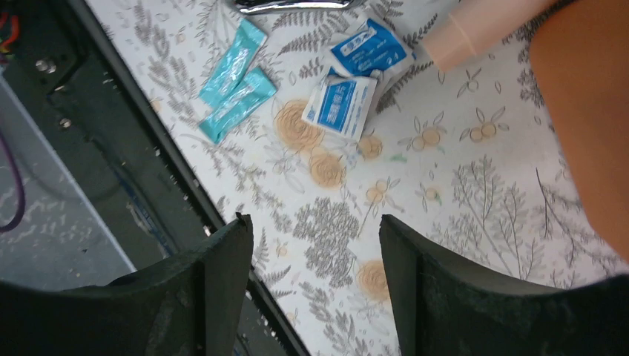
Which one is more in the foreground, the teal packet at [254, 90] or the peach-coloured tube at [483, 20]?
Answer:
peach-coloured tube
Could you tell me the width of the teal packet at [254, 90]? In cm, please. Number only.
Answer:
2.3
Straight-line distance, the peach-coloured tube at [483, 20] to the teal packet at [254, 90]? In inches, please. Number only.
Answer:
6.4
